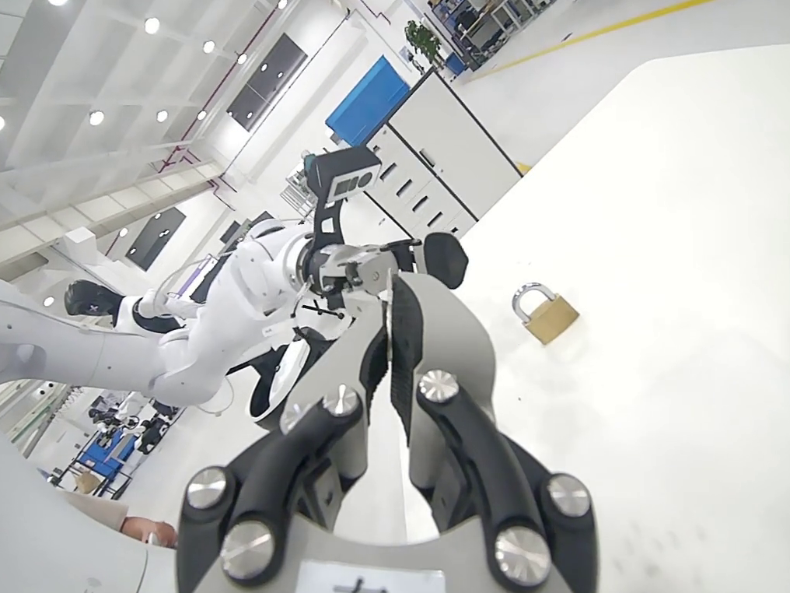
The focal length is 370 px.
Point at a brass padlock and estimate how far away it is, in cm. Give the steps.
Location: (554, 316)
Opposite edges: (525, 327), (556, 295)
Size in the image = sqrt((556 - 525)^2 + (327 - 295)^2) = 45 px
Physical size ≈ 4.1 cm
Depth = focal length * physical size / size in the image = 370 * 4.1 / 45 = 33.7 cm
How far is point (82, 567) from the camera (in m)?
0.31
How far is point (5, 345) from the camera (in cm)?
43.2
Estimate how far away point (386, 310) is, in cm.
12.3
